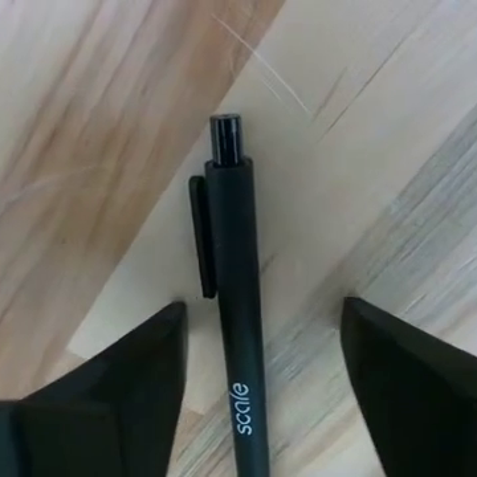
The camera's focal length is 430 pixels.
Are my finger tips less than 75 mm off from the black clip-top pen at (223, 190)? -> yes
